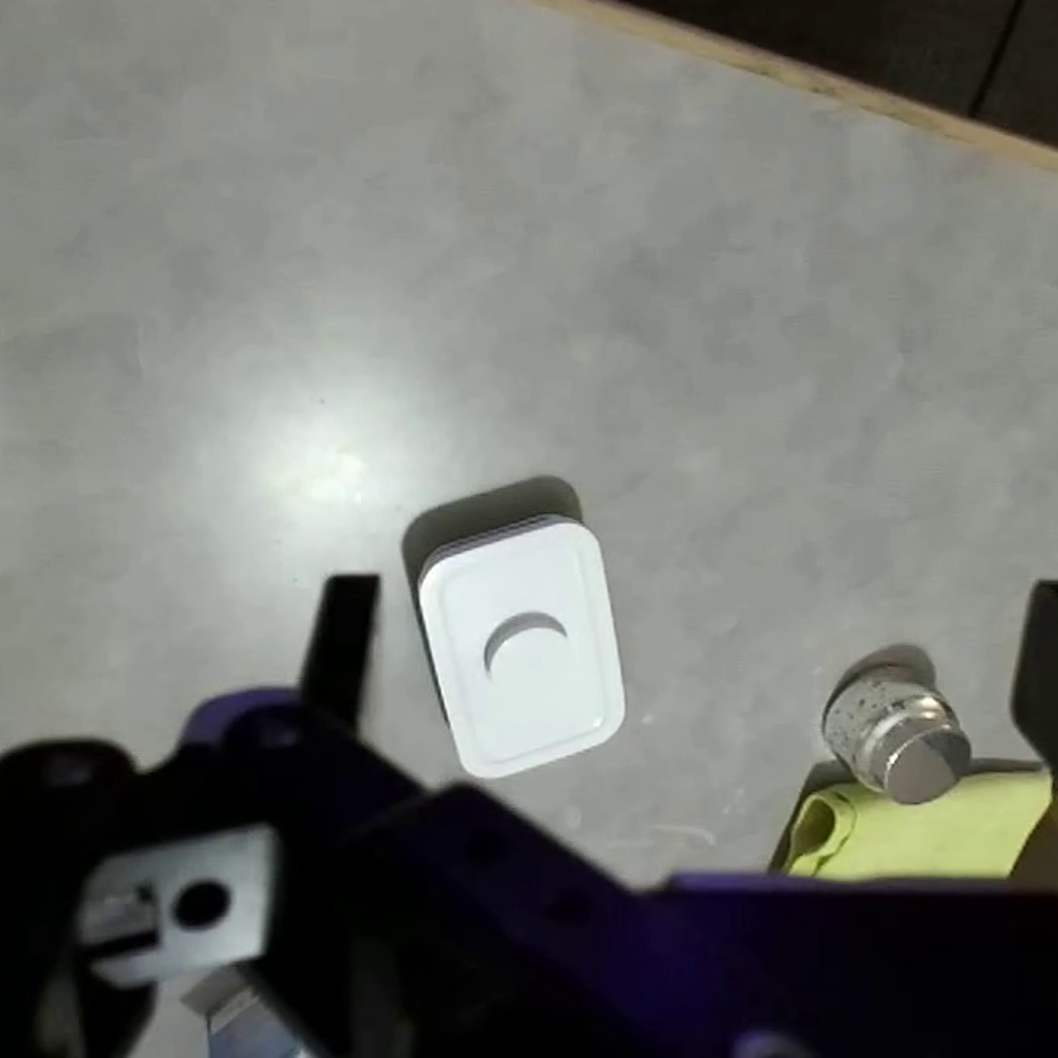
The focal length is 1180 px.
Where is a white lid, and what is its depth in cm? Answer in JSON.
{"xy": [514, 598], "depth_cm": 66.2}
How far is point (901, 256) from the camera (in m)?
0.664
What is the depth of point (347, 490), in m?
0.641
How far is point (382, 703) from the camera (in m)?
0.707
